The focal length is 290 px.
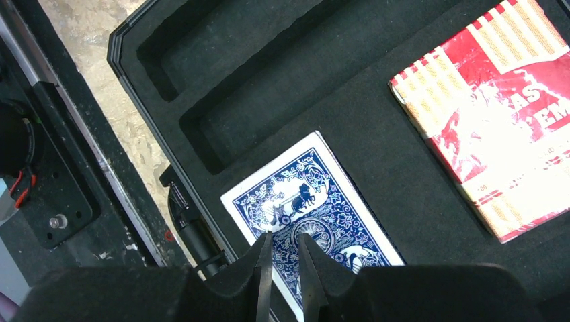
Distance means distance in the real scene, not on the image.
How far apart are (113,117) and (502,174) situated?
0.277 metres

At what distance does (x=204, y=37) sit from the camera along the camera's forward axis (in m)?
0.188

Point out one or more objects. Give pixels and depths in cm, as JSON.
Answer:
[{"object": "blue card deck", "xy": [316, 201], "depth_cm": 15.0}, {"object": "red deck", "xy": [497, 114], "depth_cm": 12.7}]

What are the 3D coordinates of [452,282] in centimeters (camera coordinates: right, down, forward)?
(1.8, 1.3, 3.2)

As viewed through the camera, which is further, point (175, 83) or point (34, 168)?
point (34, 168)

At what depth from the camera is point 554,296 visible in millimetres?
153

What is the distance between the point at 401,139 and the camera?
144 mm

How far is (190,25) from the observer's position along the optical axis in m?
0.185

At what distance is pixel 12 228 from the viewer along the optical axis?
27.6 centimetres

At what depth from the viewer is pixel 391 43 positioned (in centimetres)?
16.2

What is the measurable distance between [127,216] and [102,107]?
9.8 cm

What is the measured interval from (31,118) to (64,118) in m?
0.024

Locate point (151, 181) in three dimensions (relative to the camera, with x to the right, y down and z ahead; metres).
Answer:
(-0.117, 0.014, 0.245)

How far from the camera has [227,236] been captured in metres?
0.170

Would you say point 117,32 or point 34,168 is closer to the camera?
point 117,32

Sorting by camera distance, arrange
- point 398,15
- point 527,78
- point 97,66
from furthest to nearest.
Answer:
1. point 97,66
2. point 398,15
3. point 527,78

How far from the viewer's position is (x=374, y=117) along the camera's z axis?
146mm

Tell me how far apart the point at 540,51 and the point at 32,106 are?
1.182ft
